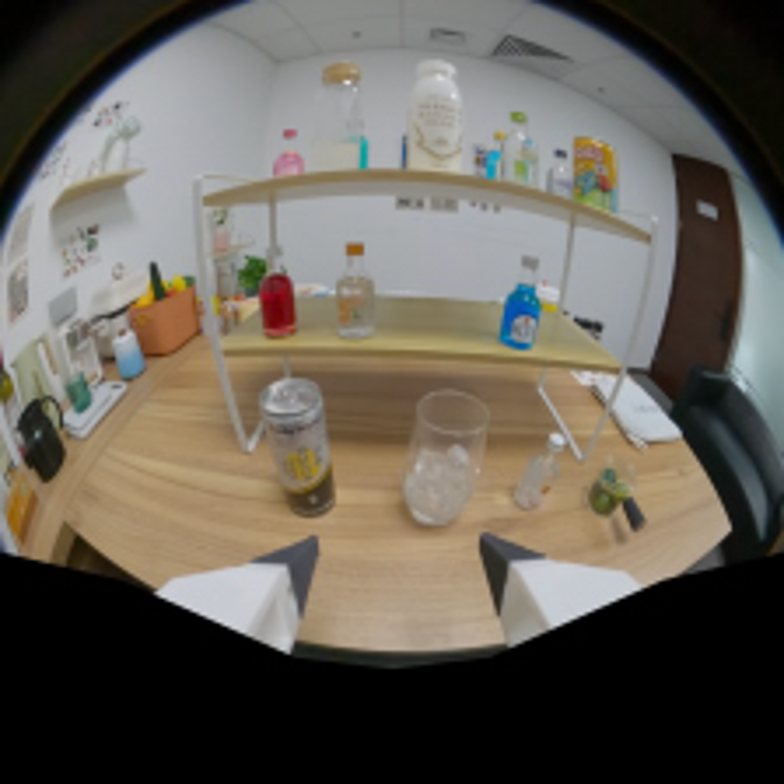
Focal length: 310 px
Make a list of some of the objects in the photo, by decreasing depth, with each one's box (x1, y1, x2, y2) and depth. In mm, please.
1. orange basket: [130, 287, 200, 357], 602 mm
2. two-tier wooden shelf rack: [192, 168, 658, 462], 345 mm
3. white bottle: [514, 434, 567, 511], 288 mm
4. blue liquid bottle: [500, 256, 542, 350], 287 mm
5. small jar of green fruit: [588, 455, 637, 518], 284 mm
6. red liquid bottle: [259, 248, 298, 336], 284 mm
7. small clear glass bottle: [273, 130, 304, 178], 284 mm
8. small clear glass bottle: [336, 242, 374, 340], 281 mm
9. white bottle: [546, 150, 574, 200], 278 mm
10. glass cup with ice: [402, 388, 490, 525], 229 mm

